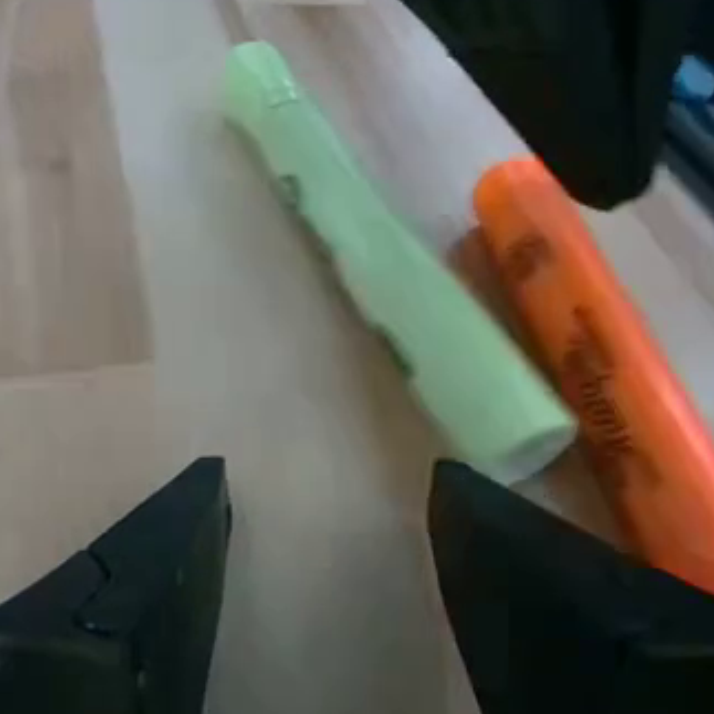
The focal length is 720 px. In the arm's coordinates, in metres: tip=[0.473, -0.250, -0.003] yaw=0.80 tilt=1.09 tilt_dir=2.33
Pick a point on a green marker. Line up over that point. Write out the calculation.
Green marker: pixel (494, 407)
Going straight down, the gripper lands at: (330, 502)
Offset right in the picture ≈ 0.025 m
Offset up in the picture ≈ 0.012 m
Picture right, in the arm's axes = (cos(yaw), sin(yaw)) = (cos(0.80), sin(0.80)) = (0.697, 0.717)
Picture up, in the arm's axes = (-sin(yaw), cos(yaw)) = (-0.717, 0.697)
Move = offset right × picture right + offset up × picture up = 0.025 × (0.697, 0.717) + 0.012 × (-0.717, 0.697) = (0.009, 0.026) m
Goal = tip + move = (0.473, -0.250) + (0.009, 0.026) = (0.482, -0.224) m
Distance to move = √(0.009² + 0.026²) = 0.028 m
Lined up before moving (within 0.02 m)? 0.028 ≥ 0.02, so no
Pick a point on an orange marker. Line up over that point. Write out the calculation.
Orange marker: pixel (666, 474)
Going straight down, the gripper lands at: (330, 502)
Offset right in the picture ≈ 0.052 m
Offset up in the picture ≈ 0.003 m
Picture right, in the arm's axes = (cos(yaw), sin(yaw)) = (cos(0.80), sin(0.80)) = (0.697, 0.717)
Picture up, in the arm's axes = (-sin(yaw), cos(yaw)) = (-0.717, 0.697)
Move = offset right × picture right + offset up × picture up = 0.052 × (0.697, 0.717) + 0.003 × (-0.717, 0.697) = (0.034, 0.039) m
Goal = tip + move = (0.473, -0.250) + (0.034, 0.039) = (0.507, -0.211) m
Distance to move = √(0.034² + 0.039²) = 0.052 m
Lined up before moving (within 0.02 m)? 0.052 ≥ 0.02, so no
